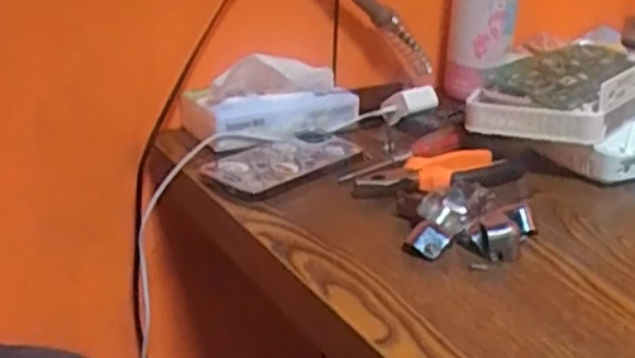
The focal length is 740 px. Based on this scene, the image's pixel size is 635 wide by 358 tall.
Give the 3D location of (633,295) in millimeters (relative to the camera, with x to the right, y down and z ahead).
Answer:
(201, 74, 455)

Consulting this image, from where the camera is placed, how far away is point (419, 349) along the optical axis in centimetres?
41.2

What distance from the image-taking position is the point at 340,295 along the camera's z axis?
46.4 cm

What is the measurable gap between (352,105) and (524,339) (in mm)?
322

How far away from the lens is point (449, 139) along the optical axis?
63.4cm

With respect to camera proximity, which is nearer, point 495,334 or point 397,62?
point 495,334

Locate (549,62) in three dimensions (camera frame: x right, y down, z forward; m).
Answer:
(0.202, -0.101, 0.633)

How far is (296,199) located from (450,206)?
13.2 cm

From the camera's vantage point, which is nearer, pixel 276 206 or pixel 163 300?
pixel 276 206

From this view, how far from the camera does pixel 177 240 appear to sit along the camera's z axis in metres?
0.812

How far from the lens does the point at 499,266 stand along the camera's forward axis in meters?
0.489

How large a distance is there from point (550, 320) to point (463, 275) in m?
0.068

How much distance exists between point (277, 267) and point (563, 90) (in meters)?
0.380

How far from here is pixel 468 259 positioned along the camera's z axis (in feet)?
1.627

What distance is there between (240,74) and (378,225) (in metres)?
0.192

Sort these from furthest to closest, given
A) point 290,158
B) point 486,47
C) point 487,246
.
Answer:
1. point 486,47
2. point 290,158
3. point 487,246

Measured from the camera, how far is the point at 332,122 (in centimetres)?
68.5

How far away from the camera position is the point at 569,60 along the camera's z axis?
643mm

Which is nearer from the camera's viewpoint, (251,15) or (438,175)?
(438,175)

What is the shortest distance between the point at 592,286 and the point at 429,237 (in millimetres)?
111

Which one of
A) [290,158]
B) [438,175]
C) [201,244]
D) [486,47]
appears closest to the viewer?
[438,175]

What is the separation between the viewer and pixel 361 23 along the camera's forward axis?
687 mm

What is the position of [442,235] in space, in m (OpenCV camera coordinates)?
(0.086, 0.039, 0.501)
